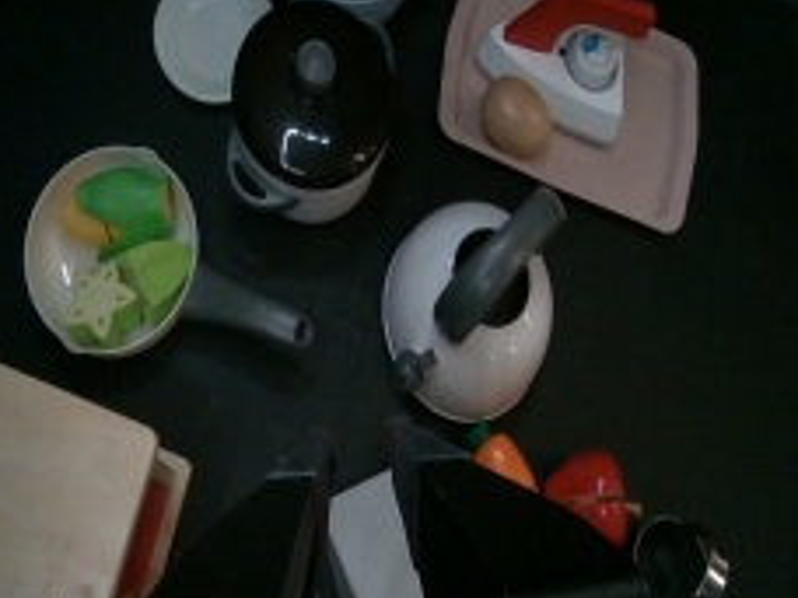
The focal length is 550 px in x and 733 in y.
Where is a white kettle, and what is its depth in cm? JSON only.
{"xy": [474, 305], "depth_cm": 30.1}
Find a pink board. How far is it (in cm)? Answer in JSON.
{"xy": [656, 124], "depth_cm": 46.0}
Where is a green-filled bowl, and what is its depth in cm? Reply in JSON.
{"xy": [113, 246], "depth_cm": 37.2}
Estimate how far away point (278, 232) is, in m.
0.412
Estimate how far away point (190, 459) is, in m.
0.376
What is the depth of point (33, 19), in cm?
42.3
